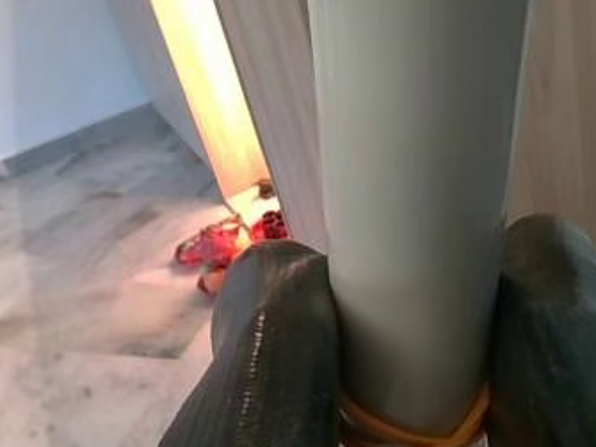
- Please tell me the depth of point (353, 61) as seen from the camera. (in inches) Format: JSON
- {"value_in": 2.7}
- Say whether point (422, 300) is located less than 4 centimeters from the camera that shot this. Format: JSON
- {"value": false}
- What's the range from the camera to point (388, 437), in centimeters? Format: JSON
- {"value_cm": 8.7}
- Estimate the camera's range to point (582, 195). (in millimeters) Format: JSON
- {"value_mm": 1073}
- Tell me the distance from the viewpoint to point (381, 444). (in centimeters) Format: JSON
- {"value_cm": 8.8}
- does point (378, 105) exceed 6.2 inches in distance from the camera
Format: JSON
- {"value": false}
